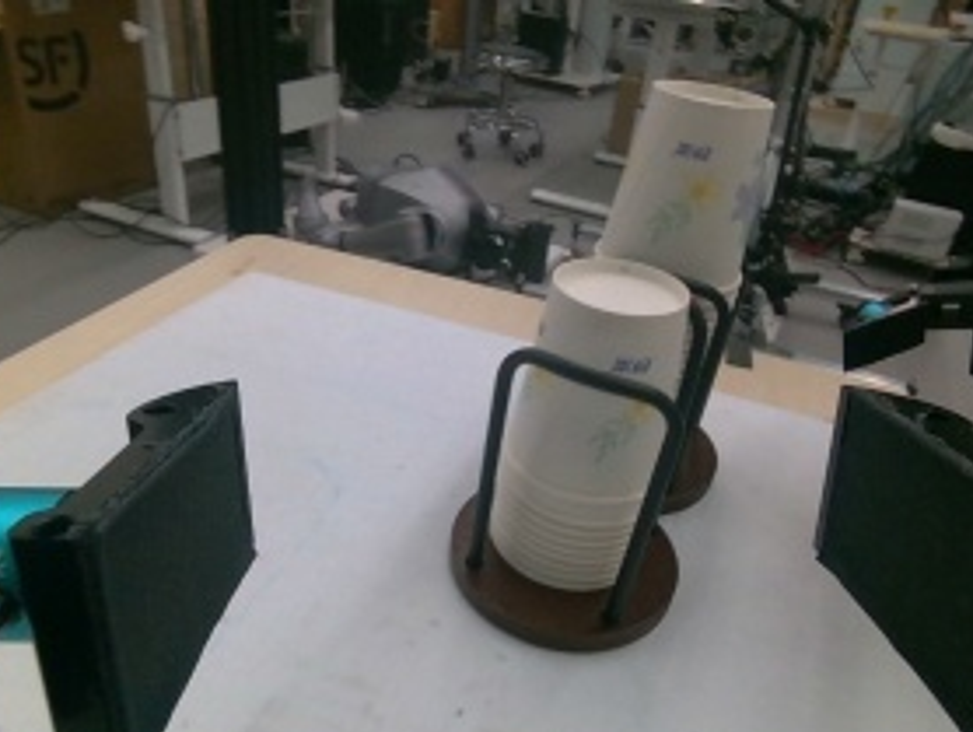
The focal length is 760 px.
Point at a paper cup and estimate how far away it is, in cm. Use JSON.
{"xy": [691, 197], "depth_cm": 32.6}
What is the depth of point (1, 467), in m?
0.388
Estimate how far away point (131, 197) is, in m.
2.370
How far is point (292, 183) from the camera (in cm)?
263.4
